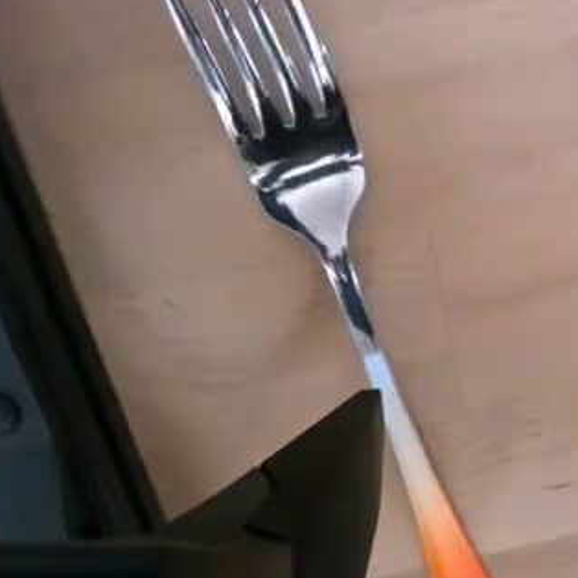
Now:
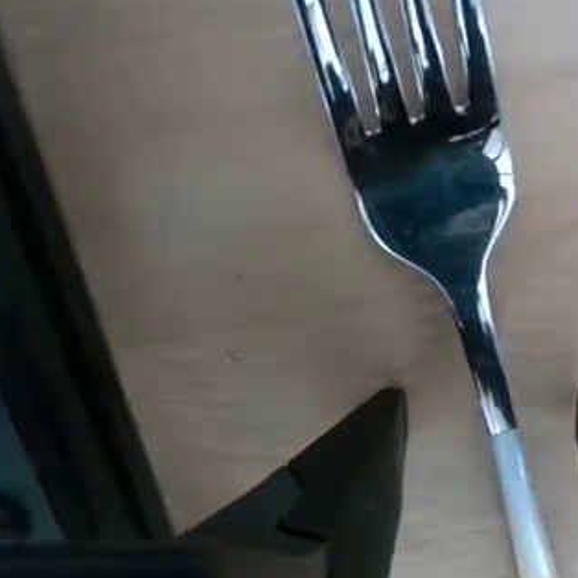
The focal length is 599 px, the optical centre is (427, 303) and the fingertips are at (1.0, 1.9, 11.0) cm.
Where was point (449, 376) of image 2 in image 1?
[333, 317]
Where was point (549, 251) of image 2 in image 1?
[403, 218]
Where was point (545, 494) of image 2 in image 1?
[416, 413]
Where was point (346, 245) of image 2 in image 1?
[250, 220]
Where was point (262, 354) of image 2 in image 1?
[192, 300]
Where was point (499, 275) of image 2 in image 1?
[363, 238]
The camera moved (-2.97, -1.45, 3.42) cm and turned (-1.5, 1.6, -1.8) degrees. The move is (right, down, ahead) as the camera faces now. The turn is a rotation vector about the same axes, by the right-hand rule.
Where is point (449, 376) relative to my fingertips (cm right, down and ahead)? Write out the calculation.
In image 1: (333, 317)
Lens distortion: small
With the camera's turn undone = (333, 317) rotated by (1.5, -1.6, 1.8) degrees = (316, 298)
Shift in x = 316 − 449 = -133 px
Pixels from centre = 316 − 427 = -111 px
Depth = (focal length × move right − pixels from centre × move ahead) ÷ shift = (599 × (-2.97) − (-111) × 3.42) ÷ (-133) = (-1779.03 − (-379.62)) ÷ (-133) = -1399.41 ÷ (-133) = 10.5 cm
Right of the camera = (x − centre x) × depth ÷ focal length = (449 − 427) × 10.5 ÷ 599 = 0.4 cm
Down from the camera = (y − centre y) × depth ÷ focal length = (376 − 303) × 10.5 ÷ 599 = 1.3 cm
From the fingertips = (right, down, depth) − fingertips = (0.4, 1.3, 10.5) − (1.0, 1.9, 11.0) = (-0.6, -0.6, -0.5) cm
Between the fingers? yes
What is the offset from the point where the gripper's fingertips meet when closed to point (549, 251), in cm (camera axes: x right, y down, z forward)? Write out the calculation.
In image 1: (403, 218)
Lens distortion: small
With the camera's turn undone = (403, 218) rotated by (1.5, -1.6, 1.8) degrees = (389, 201)
Shift in x = 389 − 549 = -160 px
Pixels from centre = 389 − 427 = -38 px
Depth = (focal length × move right − pixels from centre × move ahead) ÷ shift = (599 × (-2.97) − (-38) × 3.42) ÷ (-160) = (-1779.03 − (-129.96)) ÷ (-160) = -1649.07 ÷ (-160) = 10.3 cm
Right of the camera = (x − centre x) × depth ÷ focal length = (549 − 427) × 10.3 ÷ 599 = 2.1 cm
Down from the camera = (y − centre y) × depth ÷ focal length = (251 − 303) × 10.3 ÷ 599 = -0.9 cm
From the fingertips = (right, down, depth) − fingertips = (2.1, -0.9, 10.3) − (1.0, 1.9, 11.0) = (1.1, -2.8, -0.7) cm
Between the fingers? no
